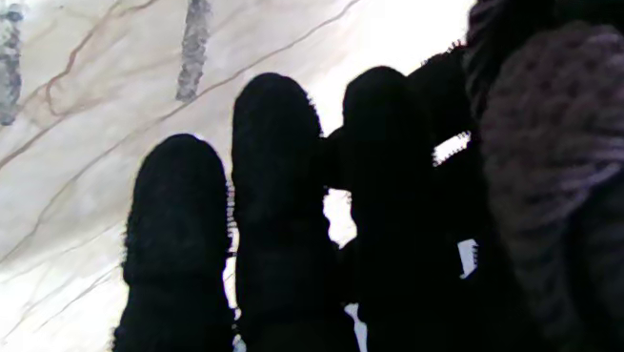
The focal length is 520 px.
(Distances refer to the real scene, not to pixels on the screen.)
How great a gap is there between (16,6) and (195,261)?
90 millimetres

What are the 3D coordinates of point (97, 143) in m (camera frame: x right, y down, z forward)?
(-0.072, -0.012, 0.199)

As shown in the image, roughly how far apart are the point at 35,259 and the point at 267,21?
129 mm

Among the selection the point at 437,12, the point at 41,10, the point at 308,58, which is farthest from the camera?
the point at 437,12

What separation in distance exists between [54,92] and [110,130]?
28 mm

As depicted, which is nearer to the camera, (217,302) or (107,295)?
(217,302)

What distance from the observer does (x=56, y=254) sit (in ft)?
0.764

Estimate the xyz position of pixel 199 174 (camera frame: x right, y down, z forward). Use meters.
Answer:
(-0.021, -0.001, 0.106)

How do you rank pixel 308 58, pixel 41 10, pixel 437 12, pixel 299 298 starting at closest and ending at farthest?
pixel 299 298
pixel 41 10
pixel 308 58
pixel 437 12

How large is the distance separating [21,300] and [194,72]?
12.4 centimetres

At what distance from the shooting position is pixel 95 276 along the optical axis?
10.29 inches

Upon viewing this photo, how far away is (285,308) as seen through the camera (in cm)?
9.5

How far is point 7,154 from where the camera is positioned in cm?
18.1

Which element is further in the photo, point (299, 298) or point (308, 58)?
point (308, 58)

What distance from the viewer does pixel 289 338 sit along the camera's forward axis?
9.2 centimetres

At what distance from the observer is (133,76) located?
0.184 meters

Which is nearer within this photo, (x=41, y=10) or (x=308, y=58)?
(x=41, y=10)

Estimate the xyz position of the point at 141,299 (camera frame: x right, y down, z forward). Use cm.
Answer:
(-3.0, 2.2, 10.5)

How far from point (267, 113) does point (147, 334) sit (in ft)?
0.149

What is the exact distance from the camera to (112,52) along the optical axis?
6.81 inches

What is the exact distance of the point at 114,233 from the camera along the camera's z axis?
24.3 centimetres

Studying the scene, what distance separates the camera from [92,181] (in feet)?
0.694

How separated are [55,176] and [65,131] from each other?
0.021 m
